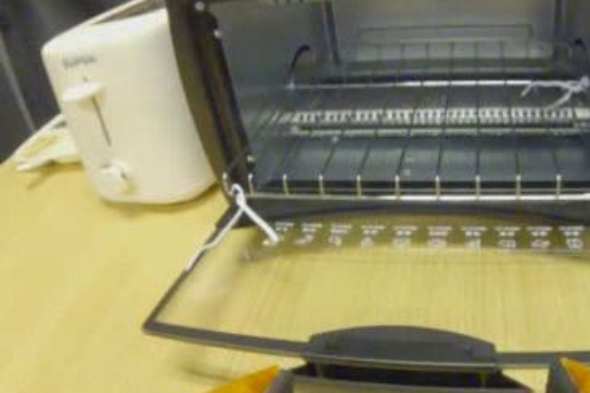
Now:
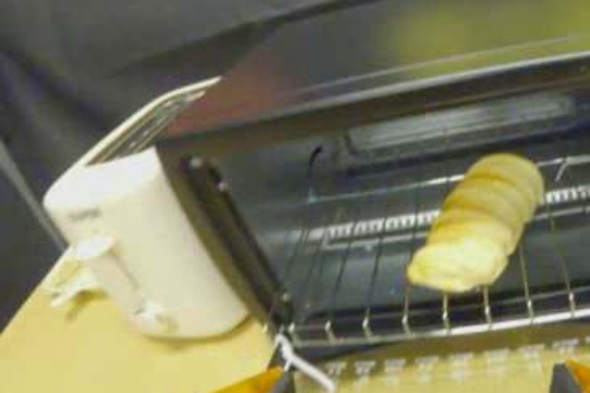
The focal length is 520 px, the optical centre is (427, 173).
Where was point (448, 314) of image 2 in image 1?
[400, 189]
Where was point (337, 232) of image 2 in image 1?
[309, 118]
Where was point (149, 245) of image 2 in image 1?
[132, 97]
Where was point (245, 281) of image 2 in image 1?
[217, 138]
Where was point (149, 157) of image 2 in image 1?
[153, 17]
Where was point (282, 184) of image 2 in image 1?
[266, 73]
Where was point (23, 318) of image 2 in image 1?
out of view
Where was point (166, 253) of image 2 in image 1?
[146, 109]
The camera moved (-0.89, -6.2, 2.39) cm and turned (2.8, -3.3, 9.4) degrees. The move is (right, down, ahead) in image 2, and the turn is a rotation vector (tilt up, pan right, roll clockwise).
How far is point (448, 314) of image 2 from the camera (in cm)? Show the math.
In image 1: (400, 189)
Lens distortion: too large to triangulate
Estimated depth ≈ 27.5 cm
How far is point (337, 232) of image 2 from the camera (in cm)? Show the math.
In image 1: (309, 118)
Lens distortion: too large to triangulate
Estimated depth ≈ 35.2 cm
